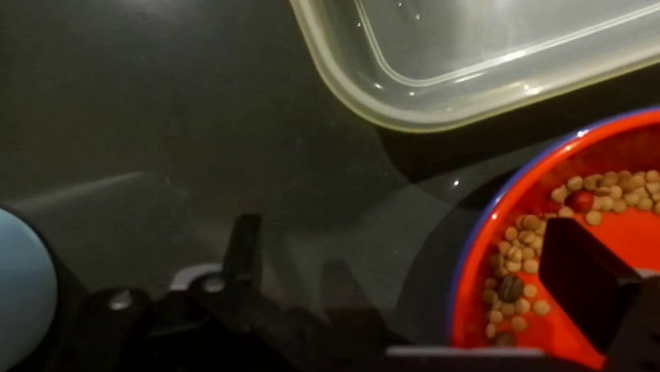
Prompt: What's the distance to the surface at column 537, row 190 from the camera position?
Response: 19.6 centimeters.

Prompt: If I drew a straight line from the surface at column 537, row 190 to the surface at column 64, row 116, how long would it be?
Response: 19.0 centimeters.

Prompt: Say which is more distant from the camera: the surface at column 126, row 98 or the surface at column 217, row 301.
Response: The surface at column 126, row 98.

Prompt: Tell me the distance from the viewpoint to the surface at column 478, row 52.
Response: 20.4 centimeters.

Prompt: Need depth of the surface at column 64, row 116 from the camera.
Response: 21.4 centimeters.

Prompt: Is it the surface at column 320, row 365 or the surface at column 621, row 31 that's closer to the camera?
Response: The surface at column 320, row 365.

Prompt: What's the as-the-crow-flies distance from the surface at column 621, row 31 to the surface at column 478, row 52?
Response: 5.2 centimeters.

